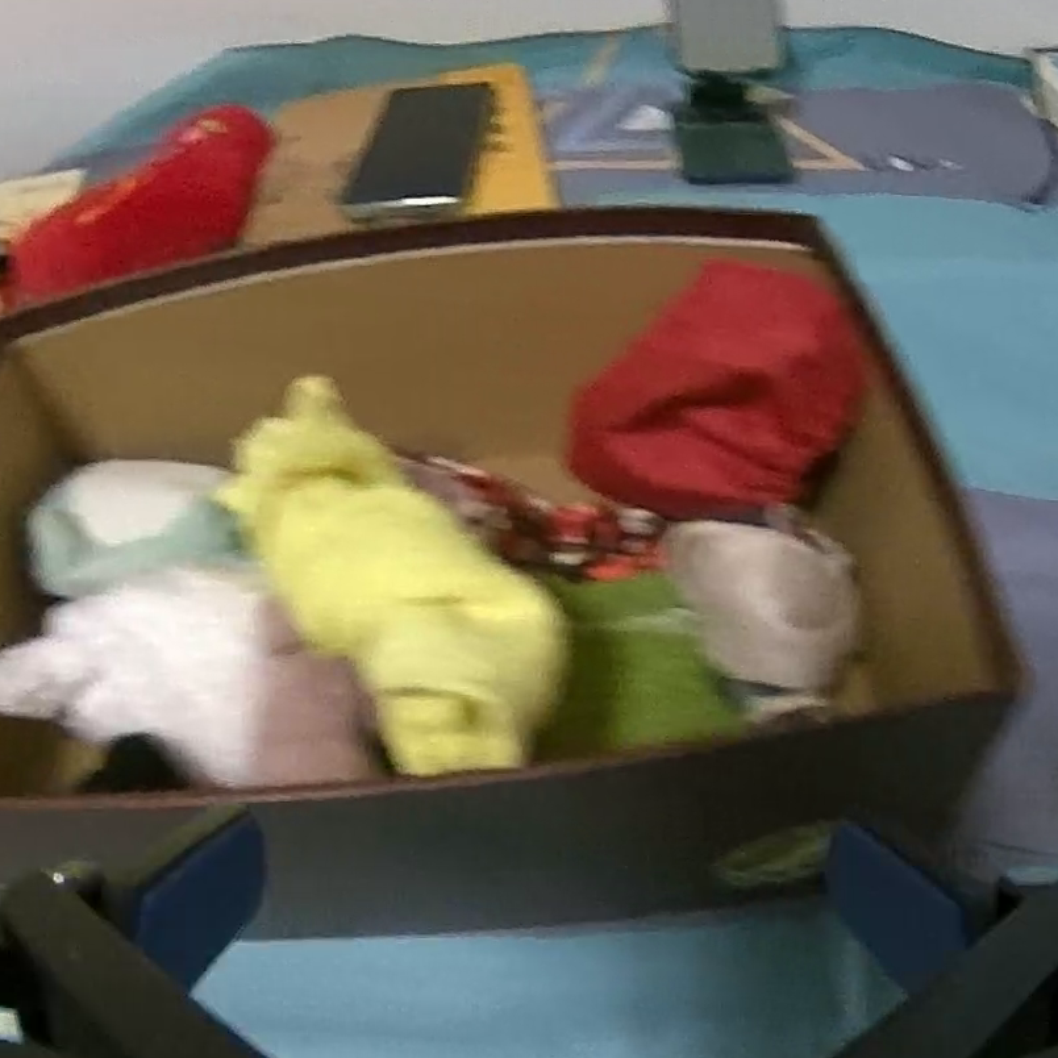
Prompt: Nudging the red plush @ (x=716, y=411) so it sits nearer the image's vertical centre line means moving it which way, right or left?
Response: Left.

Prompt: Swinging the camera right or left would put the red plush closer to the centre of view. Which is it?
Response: Right.

